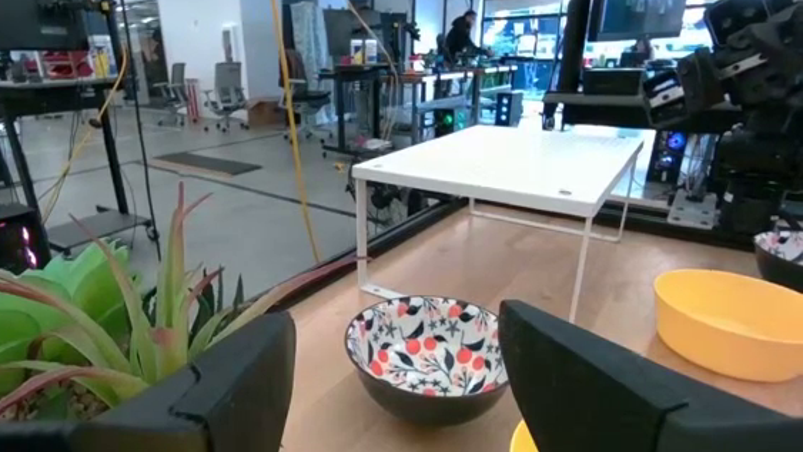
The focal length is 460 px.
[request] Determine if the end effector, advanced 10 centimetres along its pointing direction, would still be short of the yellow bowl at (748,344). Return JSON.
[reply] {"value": true}
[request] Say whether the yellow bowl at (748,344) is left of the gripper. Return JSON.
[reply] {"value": false}
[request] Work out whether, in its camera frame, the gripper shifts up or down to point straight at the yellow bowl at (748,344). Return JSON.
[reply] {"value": "down"}
